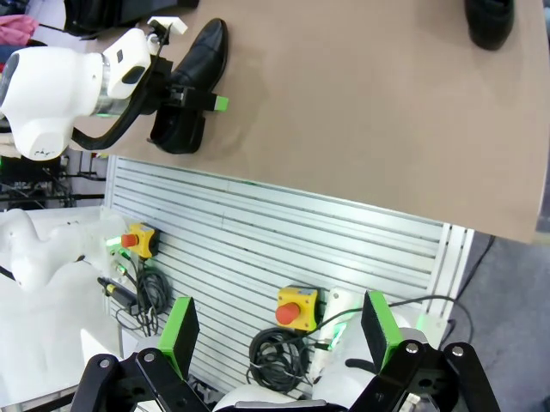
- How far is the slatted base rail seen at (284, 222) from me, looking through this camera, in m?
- About 0.659 metres.
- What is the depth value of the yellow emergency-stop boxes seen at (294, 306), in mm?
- About 574 millimetres.
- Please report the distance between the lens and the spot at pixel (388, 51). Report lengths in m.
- About 0.403 metres.
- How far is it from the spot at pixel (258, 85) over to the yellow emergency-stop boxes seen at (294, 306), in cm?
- About 41.0 centimetres.
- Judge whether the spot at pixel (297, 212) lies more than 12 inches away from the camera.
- Yes.
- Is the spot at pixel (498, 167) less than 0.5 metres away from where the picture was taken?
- Yes.
